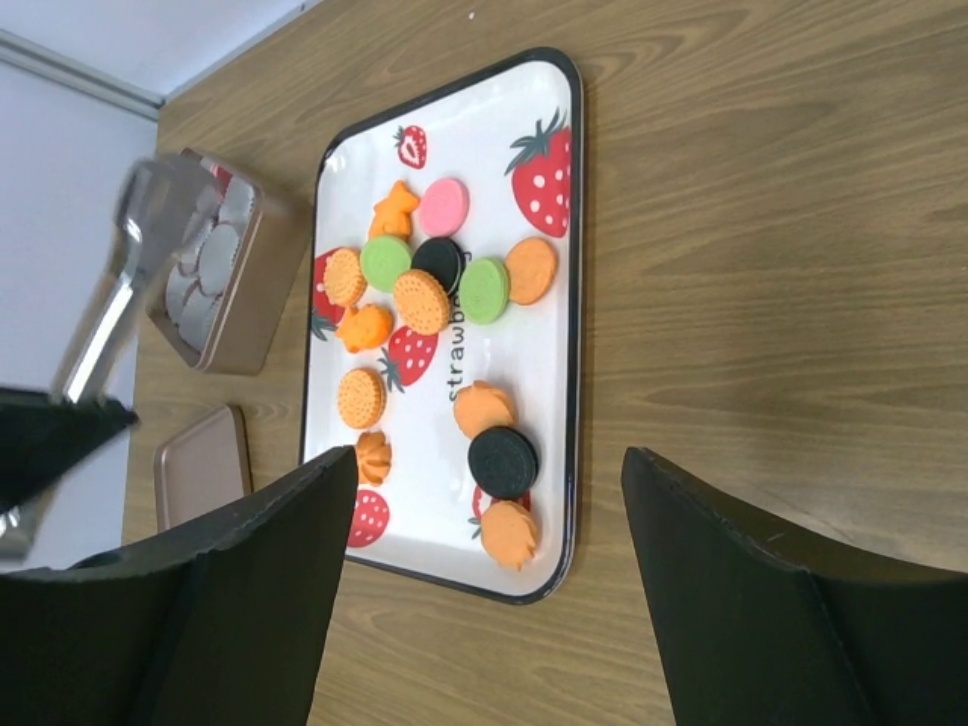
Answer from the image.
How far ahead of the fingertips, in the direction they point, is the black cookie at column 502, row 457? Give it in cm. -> Around 10 centimeters to go.
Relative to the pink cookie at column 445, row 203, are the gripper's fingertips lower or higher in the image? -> In the image, the gripper's fingertips appear lower than the pink cookie at column 445, row 203.
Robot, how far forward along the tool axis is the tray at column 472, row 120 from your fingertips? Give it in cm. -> It's 33 centimeters.
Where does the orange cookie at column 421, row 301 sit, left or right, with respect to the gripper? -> Easy: left.
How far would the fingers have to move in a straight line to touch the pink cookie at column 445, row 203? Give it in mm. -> Estimated at 315 millimeters.
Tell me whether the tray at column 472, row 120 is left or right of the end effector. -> Looks like left.
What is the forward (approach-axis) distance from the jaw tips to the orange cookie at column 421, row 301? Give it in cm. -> 22 centimeters more.
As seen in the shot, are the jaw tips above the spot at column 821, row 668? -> Yes.
